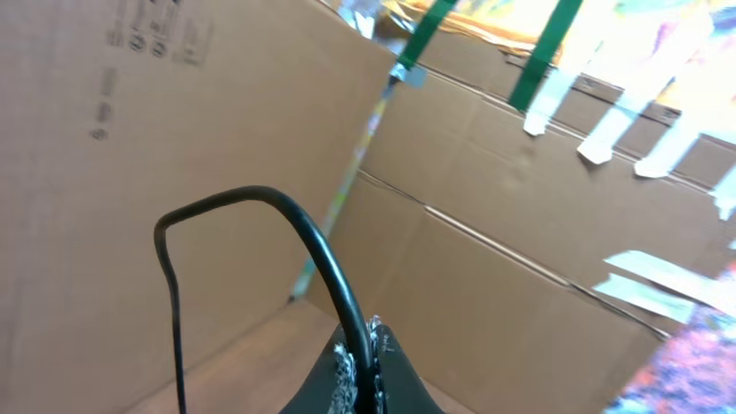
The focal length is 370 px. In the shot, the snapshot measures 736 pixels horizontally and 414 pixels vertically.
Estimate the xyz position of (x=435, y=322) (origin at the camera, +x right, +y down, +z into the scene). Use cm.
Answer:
(17.9, 31.1, 101.1)

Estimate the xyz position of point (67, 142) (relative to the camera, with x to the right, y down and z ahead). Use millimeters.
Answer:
(-299, -65, 366)

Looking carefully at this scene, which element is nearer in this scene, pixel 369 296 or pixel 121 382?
pixel 121 382

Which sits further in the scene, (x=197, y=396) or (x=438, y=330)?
(x=438, y=330)

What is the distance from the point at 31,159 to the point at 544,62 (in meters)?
0.883

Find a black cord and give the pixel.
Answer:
[311, 236]

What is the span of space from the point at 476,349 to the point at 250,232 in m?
0.651

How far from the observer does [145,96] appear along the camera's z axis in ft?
1.352

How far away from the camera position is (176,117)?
0.461 metres

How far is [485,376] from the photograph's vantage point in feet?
3.194

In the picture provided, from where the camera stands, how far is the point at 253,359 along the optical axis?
0.873 meters

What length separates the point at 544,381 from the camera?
36.03 inches

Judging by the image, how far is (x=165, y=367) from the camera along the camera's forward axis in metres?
0.702

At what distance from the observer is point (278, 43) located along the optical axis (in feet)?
1.797

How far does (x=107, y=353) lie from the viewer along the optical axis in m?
0.554

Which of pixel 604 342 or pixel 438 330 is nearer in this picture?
pixel 604 342

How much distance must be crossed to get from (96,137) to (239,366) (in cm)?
62.7

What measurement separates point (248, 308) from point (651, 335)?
2.997 feet
